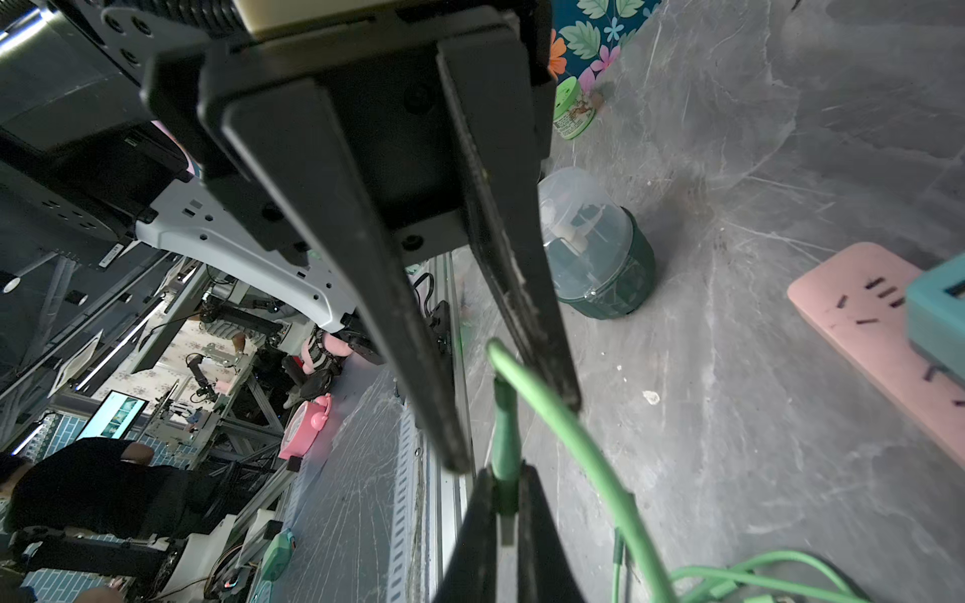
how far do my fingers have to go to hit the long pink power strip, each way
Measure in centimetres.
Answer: Right by 17.5 cm, up by 1.1 cm, forward by 9.0 cm.
